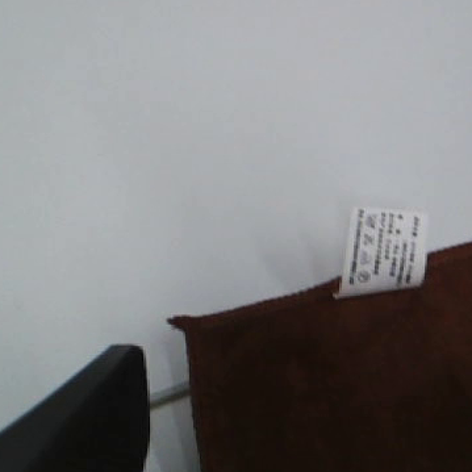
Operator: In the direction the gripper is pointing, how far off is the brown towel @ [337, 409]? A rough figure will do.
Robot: approx. 3 in
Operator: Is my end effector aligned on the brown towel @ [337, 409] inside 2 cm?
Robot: no
